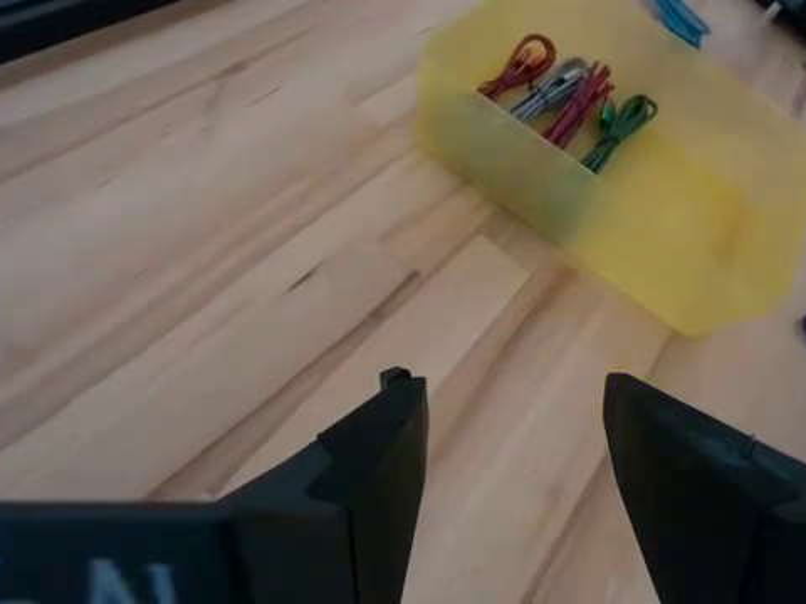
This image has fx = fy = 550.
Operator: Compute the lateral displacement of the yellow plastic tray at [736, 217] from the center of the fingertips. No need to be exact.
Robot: right 20 cm
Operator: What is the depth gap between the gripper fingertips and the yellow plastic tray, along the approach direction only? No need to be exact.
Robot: approximately 34 cm
